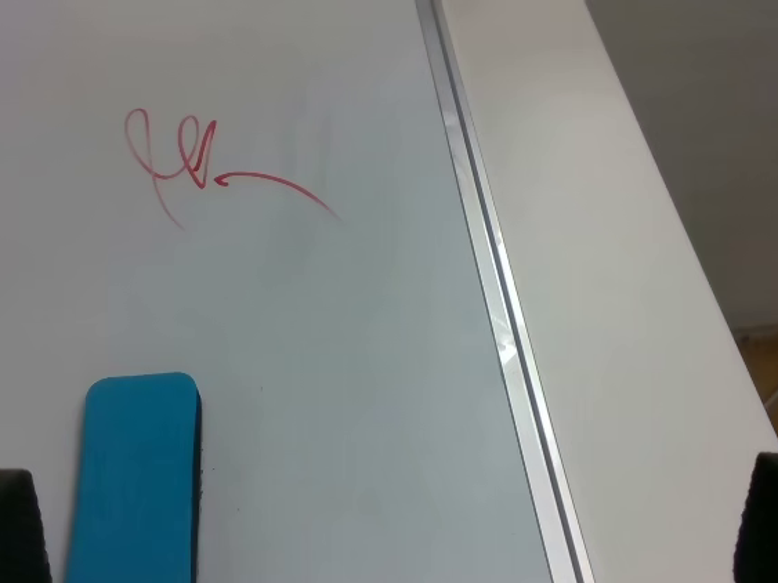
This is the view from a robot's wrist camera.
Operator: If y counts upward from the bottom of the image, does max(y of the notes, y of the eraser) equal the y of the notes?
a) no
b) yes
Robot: b) yes
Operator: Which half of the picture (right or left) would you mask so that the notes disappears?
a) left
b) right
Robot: a) left
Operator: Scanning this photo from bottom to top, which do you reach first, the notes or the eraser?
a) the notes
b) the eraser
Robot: b) the eraser
